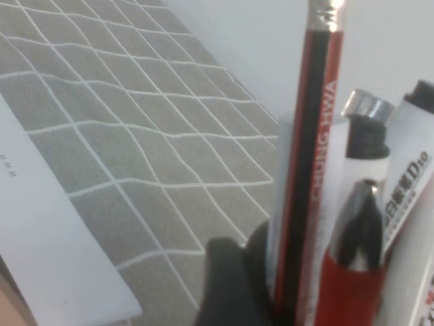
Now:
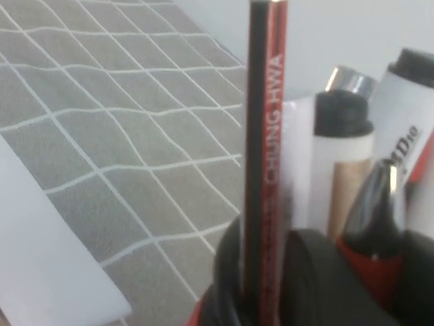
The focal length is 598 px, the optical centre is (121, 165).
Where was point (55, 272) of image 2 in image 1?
[72, 268]
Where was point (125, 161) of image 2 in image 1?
[140, 176]
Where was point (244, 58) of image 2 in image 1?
[256, 93]
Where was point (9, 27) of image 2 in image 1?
[38, 39]
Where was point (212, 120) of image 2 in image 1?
[222, 148]
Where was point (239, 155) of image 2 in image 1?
[248, 183]
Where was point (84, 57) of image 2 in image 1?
[107, 75]
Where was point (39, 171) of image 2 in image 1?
[59, 175]
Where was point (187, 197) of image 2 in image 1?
[196, 216]
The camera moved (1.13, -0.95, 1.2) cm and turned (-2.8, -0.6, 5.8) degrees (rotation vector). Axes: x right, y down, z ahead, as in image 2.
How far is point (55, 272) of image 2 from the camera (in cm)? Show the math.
Match in image 1: (72, 268)
Lens distortion: small
Without the rotation = (72, 268) rotated by (2.8, 0.6, -5.8) degrees = (88, 242)
Parallax in x = 88 - 55 = 33 px
Pixels from centre = 88 - 121 = -33 px
Depth = (focal length × move right - pixels from centre × move ahead) / parallax = (598 × 1.13 - (-33) × 1.2) / 33 = (675.74 - (-39.6)) / 33 = 715.34 / 33 = 21.7 cm
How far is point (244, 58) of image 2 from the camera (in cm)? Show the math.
Match in image 1: (256, 93)
Lens distortion: small
Without the rotation = (256, 93) rotated by (2.8, 0.6, -5.8) degrees = (254, 49)
Parallax in x = 254 - 244 = 10 px
Pixels from centre = 254 - 121 = 133 px
Depth = (focal length × move right - pixels from centre × move ahead) / parallax = (598 × 1.13 - 133 × 1.2) / 10 = (675.74 - 159.6) / 10 = 516.14 / 10 = 51.6 cm
